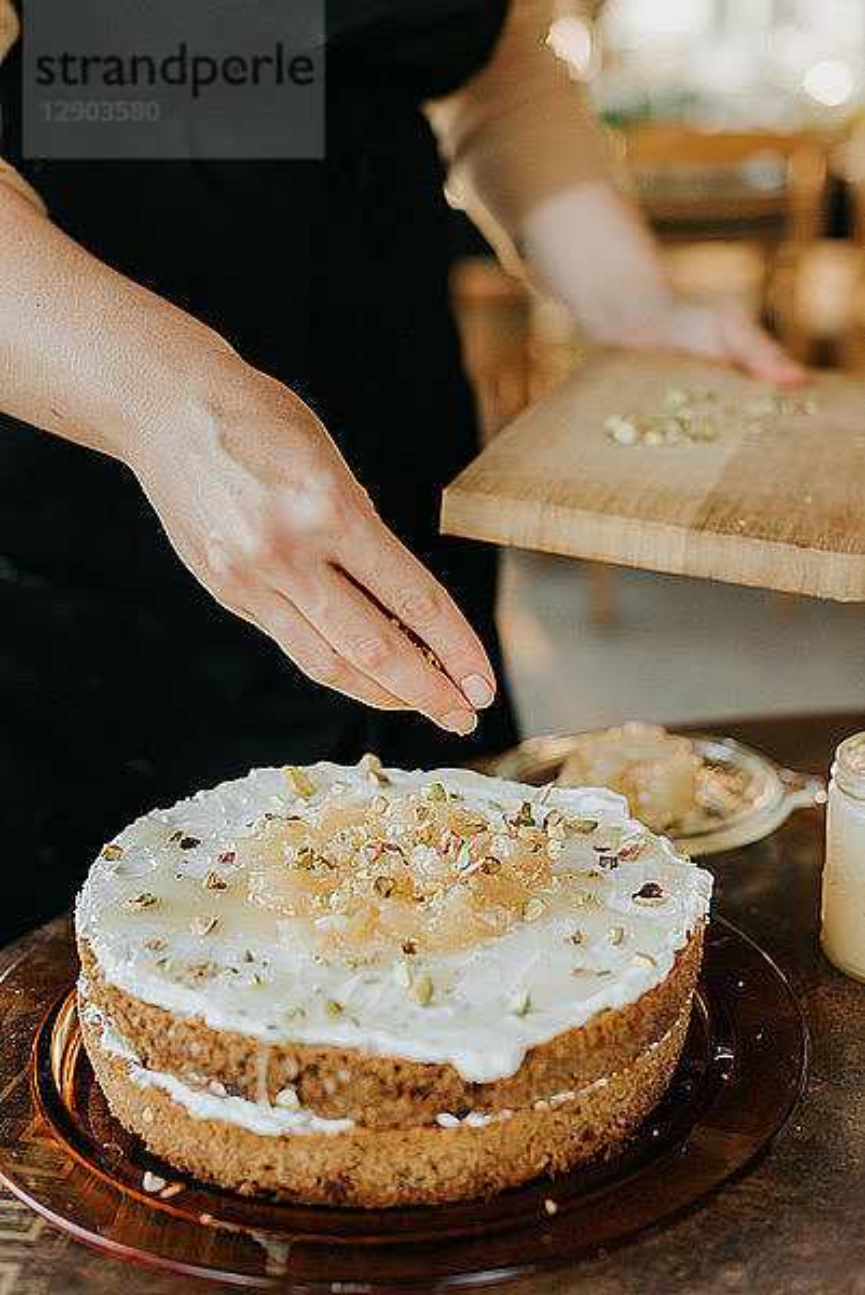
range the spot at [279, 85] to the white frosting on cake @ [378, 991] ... 54.8 cm
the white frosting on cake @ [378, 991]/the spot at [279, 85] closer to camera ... the white frosting on cake @ [378, 991]
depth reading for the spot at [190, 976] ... 83.1 cm
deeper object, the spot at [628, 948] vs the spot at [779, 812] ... the spot at [779, 812]
